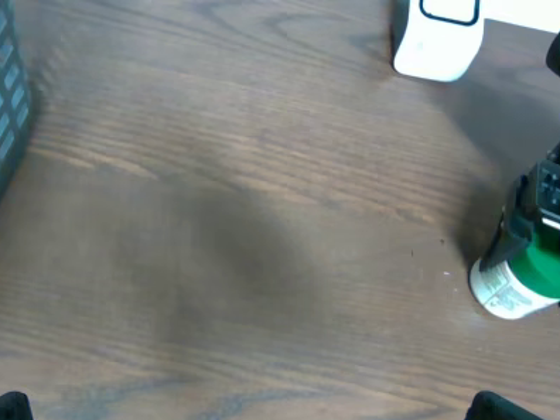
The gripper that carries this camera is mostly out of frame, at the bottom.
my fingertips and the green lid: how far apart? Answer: 35.8 centimeters.
